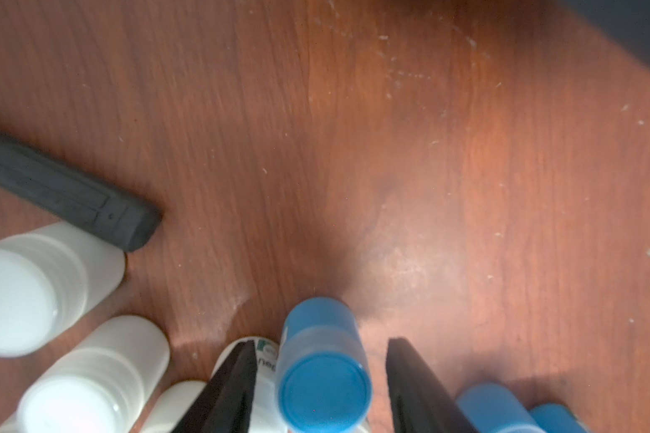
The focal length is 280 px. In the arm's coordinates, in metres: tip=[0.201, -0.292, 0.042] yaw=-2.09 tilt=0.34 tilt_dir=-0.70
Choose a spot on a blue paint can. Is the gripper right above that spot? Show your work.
Blue paint can: pixel (323, 379)
Where the gripper would land: (324, 349)
Offset right in the picture ≈ 0.000 m
Offset up in the picture ≈ -0.007 m
Picture right, in the arm's axes = (cos(yaw), sin(yaw)) = (cos(-2.09), sin(-2.09)) = (-0.496, -0.868)
Picture up, in the arm's axes = (-sin(yaw), cos(yaw)) = (0.868, -0.496)
Move = offset right × picture right + offset up × picture up = 0.000 × (-0.496, -0.868) + (-0.007) × (0.868, -0.496) = (-0.006, 0.003) m
Goal = tip + move = (0.201, -0.292) + (-0.006, 0.003) = (0.195, -0.289) m
Length of the move = √((-0.006)² + 0.003²) = 0.007 m
Lined up (within 0.02 m)? 0.007 < 0.02, so yes
